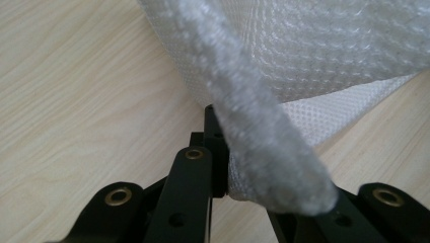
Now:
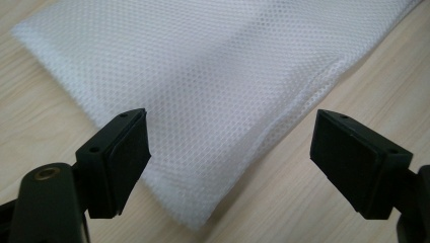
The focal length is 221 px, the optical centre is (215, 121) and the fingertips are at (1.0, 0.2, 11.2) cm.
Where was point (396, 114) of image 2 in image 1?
[422, 153]
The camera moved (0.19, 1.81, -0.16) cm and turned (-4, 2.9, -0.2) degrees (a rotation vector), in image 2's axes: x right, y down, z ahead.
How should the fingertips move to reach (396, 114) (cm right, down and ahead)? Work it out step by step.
Match in image 1: (422, 153)
Lens distortion: small
Corrected for the turn = (422, 153) rotated by (4, -2.9, 0.2) degrees = (400, 137)
Parallax in y = 137 - 114 = 23 px
Pixels from centre = 137 - 121 = 16 px
Depth = (focal length · move down - pixels from centre · move ahead) / parallax = (221 · 1.81 - 16 · (-0.16)) / 23 = (400.01 - (-2.56)) / 23 = 402.57 / 23 = 17.5 cm
Right of the camera ≈ 14.5 cm
Down from the camera ≈ -0.5 cm
Offset = (right, down, depth) - fingertips = (14.5, -0.5, 17.5) - (1.0, 0.2, 11.2) = (13.5, -0.7, 6.3) cm
Would closing now pinch that exact spot? no
